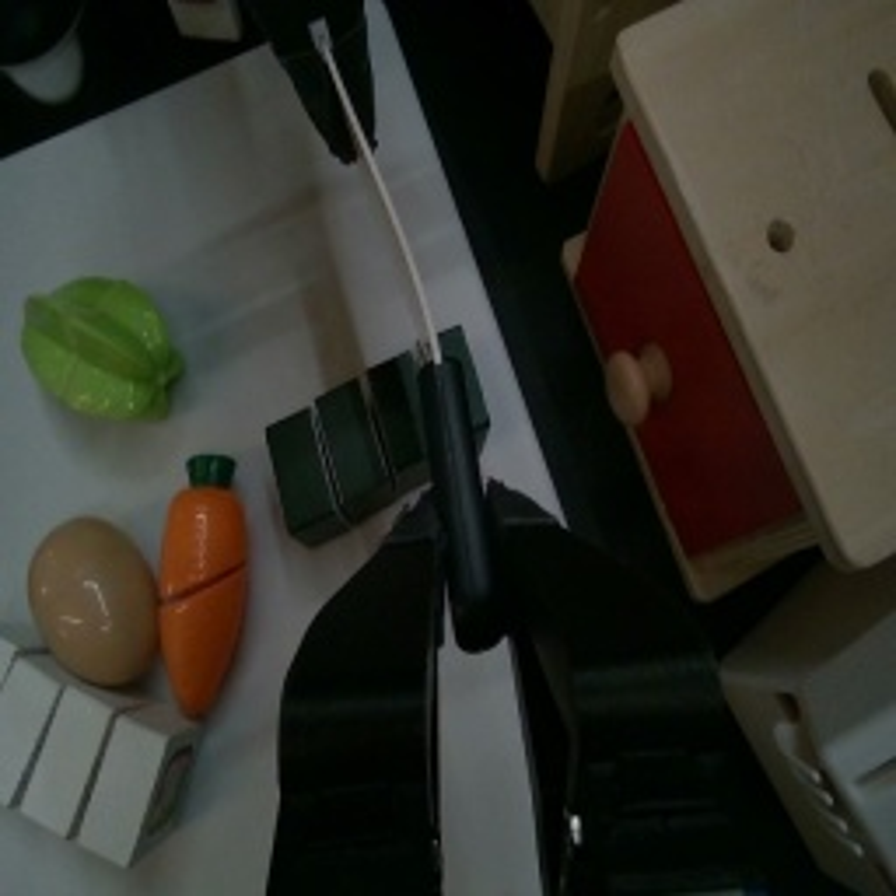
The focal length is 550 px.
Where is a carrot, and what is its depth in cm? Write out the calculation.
Pixel: (204, 579)
Endpoints: (159, 586), (246, 586)
Size in the image = 246 − 159 = 87 px
True size ≈ 3.5 cm
Distance from the camera = focal length × true size ÷ size in the image = 550 × 3.5 ÷ 87 = 22.1 cm
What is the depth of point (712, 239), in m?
0.172
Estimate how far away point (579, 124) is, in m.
0.273
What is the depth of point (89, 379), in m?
0.246
